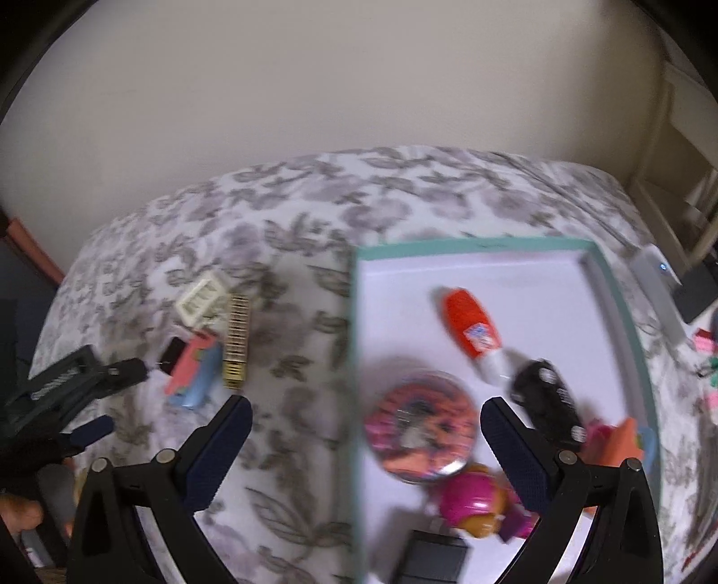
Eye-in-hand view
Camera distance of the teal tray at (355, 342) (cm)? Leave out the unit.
17.9
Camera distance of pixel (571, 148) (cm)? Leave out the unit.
28.7
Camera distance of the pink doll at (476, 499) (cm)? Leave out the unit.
11.3
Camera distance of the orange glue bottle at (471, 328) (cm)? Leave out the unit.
17.9
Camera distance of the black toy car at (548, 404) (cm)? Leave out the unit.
13.7
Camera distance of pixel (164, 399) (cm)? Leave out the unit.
20.9
